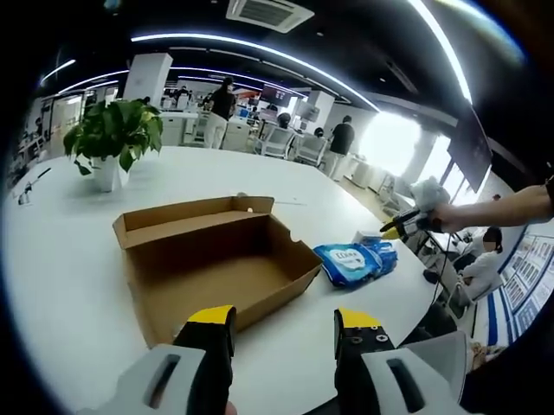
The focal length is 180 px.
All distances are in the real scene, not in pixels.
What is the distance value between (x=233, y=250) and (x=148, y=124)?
0.46 meters

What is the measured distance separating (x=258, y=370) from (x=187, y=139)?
3362 millimetres

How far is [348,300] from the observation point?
366 mm

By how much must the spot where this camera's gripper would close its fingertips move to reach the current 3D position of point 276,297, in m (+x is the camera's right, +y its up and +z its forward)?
(-0.010, -0.056, 0.124)

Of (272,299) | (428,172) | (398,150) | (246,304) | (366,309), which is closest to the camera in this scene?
(272,299)

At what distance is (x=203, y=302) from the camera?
0.26 metres

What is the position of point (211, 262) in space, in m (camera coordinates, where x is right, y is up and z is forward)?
(-0.144, -0.076, 0.333)

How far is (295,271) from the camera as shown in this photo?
13.95 inches

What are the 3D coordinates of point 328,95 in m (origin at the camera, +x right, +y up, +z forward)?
(1.336, 3.964, 4.500)

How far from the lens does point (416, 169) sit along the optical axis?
10.632 feet

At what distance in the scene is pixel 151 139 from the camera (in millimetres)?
408

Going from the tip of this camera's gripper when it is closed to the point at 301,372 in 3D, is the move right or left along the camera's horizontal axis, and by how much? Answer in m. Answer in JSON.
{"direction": "right", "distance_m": 0.028}

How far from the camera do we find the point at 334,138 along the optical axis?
3.02m

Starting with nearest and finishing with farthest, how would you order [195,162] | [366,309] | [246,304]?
[246,304] < [366,309] < [195,162]

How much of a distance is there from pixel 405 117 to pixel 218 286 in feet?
16.57

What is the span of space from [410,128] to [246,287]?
15.881ft

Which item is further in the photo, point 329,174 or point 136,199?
point 329,174

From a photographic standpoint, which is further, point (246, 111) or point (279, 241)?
point (246, 111)

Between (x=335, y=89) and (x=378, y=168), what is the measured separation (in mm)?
2526

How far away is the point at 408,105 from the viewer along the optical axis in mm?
2708

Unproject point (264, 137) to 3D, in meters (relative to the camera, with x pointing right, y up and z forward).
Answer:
(-0.318, 1.324, 2.577)

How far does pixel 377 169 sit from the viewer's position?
3.92m

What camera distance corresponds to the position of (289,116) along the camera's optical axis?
94.01 inches

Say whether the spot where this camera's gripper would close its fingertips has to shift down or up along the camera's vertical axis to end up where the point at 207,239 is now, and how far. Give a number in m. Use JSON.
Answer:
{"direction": "up", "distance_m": 0.024}

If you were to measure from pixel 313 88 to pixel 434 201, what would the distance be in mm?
5877

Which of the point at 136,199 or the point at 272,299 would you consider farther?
the point at 136,199

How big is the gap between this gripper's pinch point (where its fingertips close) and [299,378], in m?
0.20
